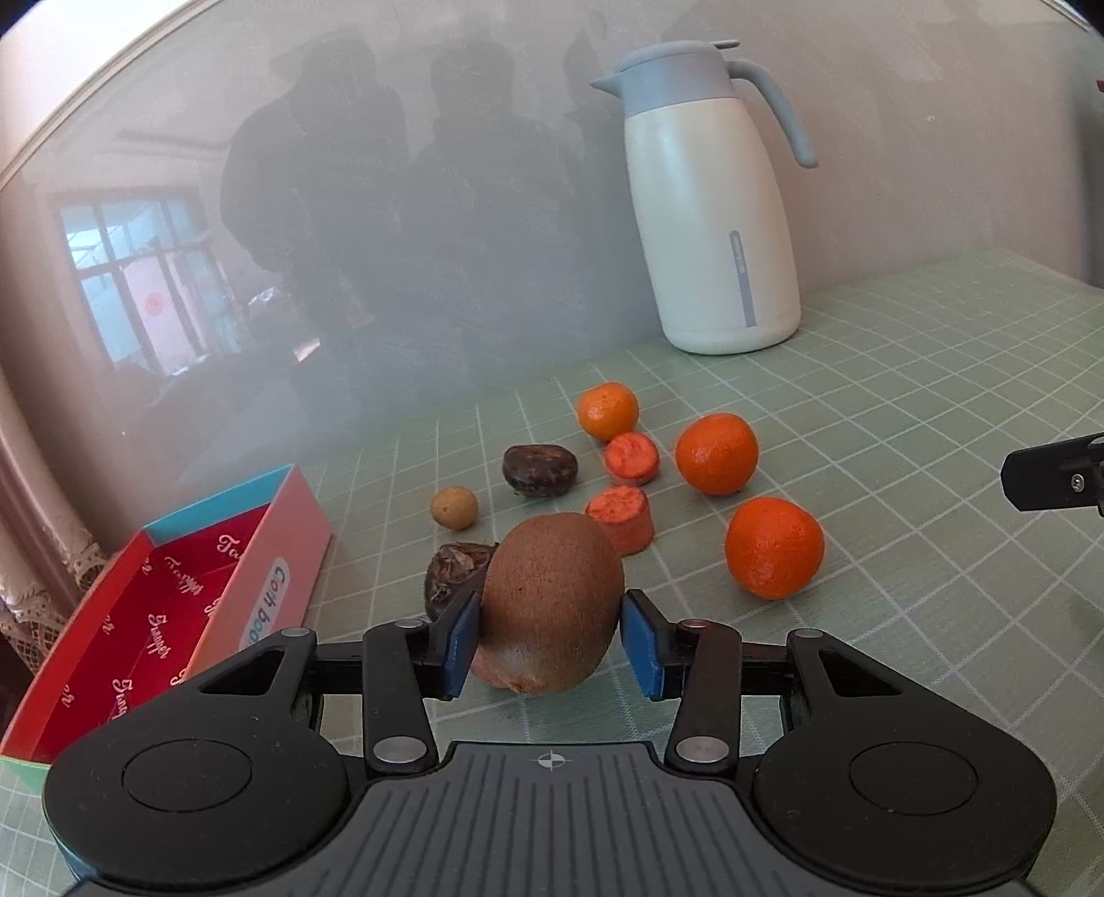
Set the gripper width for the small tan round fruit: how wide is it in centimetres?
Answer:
2.9 cm.
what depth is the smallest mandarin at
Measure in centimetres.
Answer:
32.8 cm.
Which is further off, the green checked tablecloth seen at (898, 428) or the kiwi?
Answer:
The green checked tablecloth.
